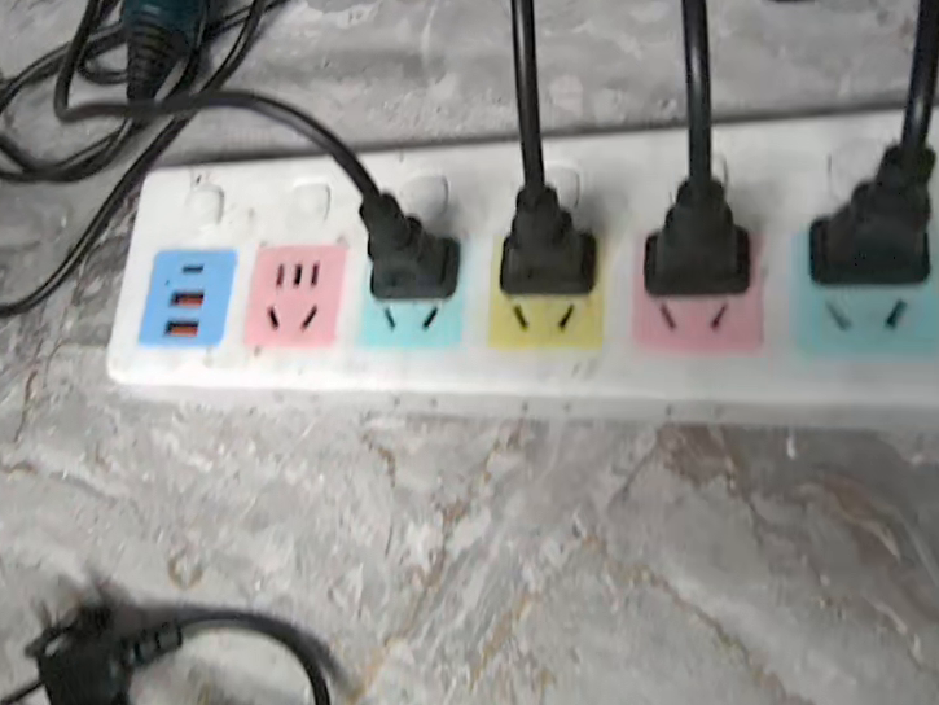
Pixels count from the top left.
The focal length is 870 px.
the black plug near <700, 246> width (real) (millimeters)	28
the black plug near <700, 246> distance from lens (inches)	9.0
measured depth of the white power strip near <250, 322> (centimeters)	29.1
